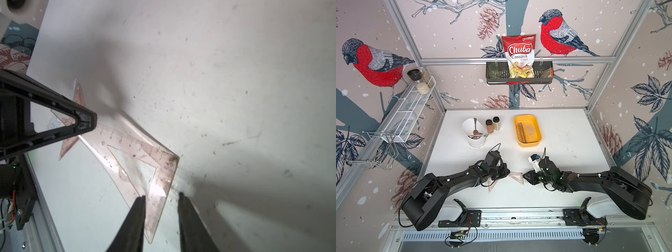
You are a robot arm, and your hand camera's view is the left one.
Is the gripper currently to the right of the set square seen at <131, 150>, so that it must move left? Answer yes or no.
Yes.
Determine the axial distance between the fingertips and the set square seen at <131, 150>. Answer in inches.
2.1
